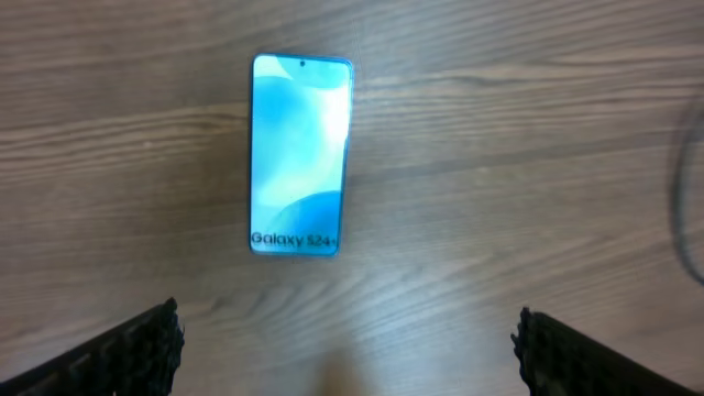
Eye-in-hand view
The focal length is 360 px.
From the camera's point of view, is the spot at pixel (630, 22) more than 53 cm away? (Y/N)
N
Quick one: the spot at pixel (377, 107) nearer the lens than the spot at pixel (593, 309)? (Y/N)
Y
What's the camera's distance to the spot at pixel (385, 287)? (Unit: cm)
32.6
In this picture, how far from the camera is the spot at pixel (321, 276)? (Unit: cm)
31.8
